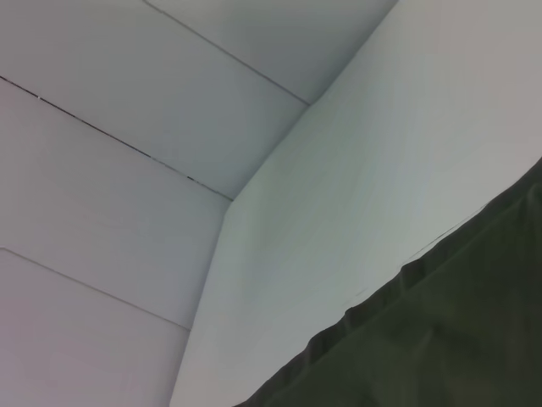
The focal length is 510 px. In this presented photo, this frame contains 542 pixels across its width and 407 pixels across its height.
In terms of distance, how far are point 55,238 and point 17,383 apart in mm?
292

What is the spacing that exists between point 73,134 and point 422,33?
83.3cm

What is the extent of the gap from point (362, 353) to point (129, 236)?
30.85 inches

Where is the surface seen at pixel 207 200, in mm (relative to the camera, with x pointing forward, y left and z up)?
(1315, 178, 12)

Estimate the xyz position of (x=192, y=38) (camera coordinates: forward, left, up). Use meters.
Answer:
(1.022, 0.166, 0.330)

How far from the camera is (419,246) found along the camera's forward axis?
47.7 centimetres

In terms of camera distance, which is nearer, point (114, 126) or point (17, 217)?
point (17, 217)

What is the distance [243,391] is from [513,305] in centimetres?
43.1

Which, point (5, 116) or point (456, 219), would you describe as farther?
point (5, 116)

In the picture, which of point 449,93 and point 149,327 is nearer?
point 449,93

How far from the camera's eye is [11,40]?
108.4cm

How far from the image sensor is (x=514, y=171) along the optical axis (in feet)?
1.34

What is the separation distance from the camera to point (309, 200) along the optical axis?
0.81 m

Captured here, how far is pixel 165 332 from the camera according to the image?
1070 millimetres

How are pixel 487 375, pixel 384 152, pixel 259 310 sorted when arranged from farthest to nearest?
pixel 259 310, pixel 384 152, pixel 487 375

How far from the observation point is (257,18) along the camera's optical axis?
38.27 inches

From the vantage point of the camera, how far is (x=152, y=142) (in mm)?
1232

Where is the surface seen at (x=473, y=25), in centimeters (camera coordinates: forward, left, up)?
(59.7, -22.7, 20.7)

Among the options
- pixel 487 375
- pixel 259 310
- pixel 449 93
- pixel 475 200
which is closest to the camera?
pixel 487 375

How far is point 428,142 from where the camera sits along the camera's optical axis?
558 mm

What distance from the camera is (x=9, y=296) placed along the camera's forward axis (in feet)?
3.11

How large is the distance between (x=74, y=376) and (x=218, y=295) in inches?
11.48

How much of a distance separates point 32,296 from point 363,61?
2.449 feet
